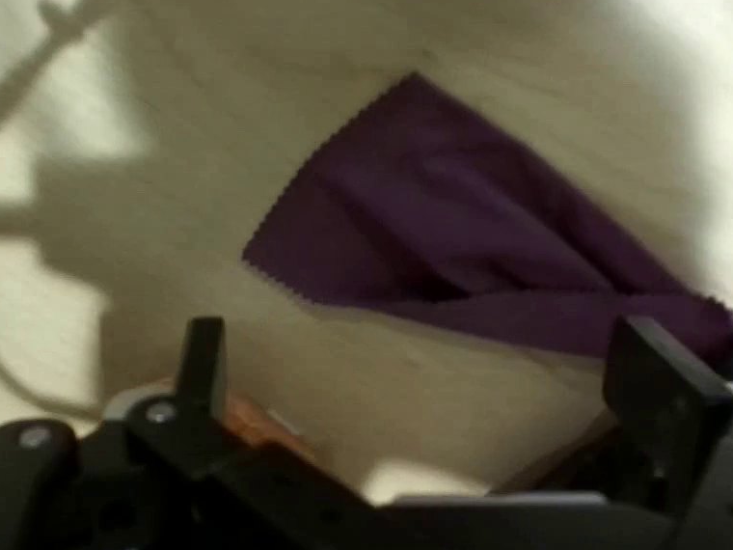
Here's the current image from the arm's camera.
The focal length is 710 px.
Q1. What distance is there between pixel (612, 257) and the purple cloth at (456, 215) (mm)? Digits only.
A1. 54

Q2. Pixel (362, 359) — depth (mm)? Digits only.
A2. 281

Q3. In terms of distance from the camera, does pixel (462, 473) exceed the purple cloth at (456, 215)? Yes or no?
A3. yes

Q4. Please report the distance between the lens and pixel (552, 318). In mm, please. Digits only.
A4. 261

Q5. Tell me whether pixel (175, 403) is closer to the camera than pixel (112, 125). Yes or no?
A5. yes

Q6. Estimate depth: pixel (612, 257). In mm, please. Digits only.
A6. 250

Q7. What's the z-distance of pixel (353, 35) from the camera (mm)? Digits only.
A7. 227

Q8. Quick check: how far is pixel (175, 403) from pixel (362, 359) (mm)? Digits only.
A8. 169

